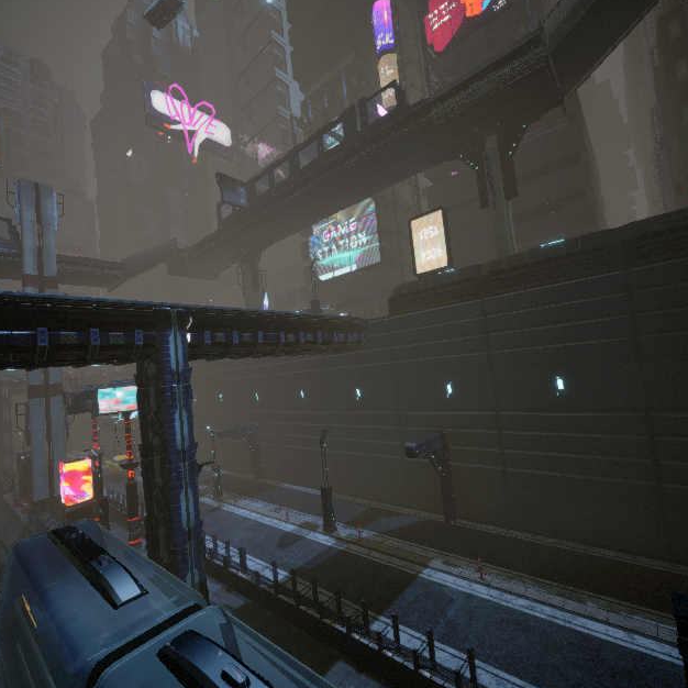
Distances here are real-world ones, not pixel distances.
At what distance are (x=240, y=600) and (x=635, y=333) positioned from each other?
19.9 m

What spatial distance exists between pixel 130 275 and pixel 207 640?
39541 mm

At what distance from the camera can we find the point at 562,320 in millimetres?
16205

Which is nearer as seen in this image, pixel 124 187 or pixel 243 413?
pixel 243 413

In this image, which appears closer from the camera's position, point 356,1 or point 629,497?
point 629,497

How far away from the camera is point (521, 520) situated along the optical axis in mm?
17634

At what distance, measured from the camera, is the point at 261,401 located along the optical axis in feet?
104

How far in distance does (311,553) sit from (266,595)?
4.13 m

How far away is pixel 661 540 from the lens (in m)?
14.2

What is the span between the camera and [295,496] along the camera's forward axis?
26.0 m

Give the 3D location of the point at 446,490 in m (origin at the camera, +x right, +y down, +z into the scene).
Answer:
(5.74, 8.19, 19.56)

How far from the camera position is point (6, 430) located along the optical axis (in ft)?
150

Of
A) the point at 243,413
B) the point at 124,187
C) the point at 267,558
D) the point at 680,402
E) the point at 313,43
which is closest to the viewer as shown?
the point at 680,402

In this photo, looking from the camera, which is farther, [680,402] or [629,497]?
[629,497]

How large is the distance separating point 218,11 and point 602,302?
81.7m

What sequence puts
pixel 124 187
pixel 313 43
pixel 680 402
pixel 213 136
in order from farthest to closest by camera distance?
pixel 124 187 → pixel 213 136 → pixel 313 43 → pixel 680 402

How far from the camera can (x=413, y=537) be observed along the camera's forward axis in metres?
18.0

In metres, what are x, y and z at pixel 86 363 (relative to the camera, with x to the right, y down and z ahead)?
(-8.90, 0.66, 12.20)

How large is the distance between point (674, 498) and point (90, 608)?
20.6 metres

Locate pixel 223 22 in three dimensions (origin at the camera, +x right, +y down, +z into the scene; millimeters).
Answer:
(-20982, -56068, 61657)

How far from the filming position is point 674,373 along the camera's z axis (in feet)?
45.6

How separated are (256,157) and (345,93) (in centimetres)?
2509

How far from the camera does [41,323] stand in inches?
428
